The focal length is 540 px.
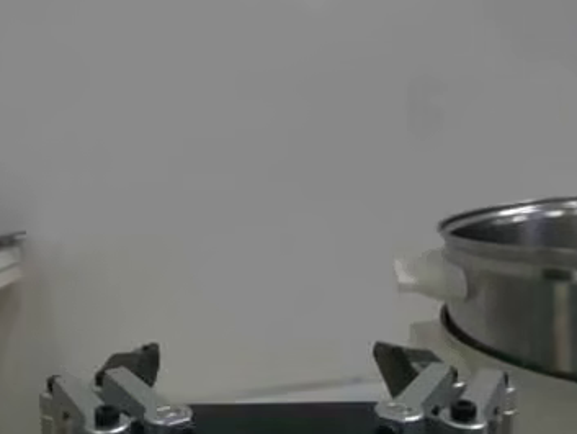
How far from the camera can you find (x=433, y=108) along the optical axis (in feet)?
2.13

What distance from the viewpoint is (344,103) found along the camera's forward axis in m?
0.64

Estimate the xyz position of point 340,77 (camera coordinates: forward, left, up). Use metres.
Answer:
(0.636, -0.059, 0.161)

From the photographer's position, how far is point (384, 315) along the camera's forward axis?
2.227 ft

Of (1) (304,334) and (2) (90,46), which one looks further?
(1) (304,334)

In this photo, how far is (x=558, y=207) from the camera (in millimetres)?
509

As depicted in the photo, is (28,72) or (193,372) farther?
(193,372)

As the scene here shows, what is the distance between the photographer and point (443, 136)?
25.71 inches

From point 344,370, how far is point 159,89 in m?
0.41

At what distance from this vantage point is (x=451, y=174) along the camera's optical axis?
66.0cm

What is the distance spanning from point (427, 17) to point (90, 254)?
19.05 inches

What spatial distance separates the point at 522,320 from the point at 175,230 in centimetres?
42.5

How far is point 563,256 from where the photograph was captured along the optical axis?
290 millimetres

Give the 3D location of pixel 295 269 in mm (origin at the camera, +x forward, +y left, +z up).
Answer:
(659, -6, -64)

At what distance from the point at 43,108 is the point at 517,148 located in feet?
1.84

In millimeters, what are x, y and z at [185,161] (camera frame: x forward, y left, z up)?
(631, 123, 66)

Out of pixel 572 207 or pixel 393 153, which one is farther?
pixel 393 153

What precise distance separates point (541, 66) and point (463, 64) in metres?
0.09

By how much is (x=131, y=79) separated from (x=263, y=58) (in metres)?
0.16

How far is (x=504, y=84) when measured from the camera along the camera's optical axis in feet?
2.14

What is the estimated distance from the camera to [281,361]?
26.64 inches
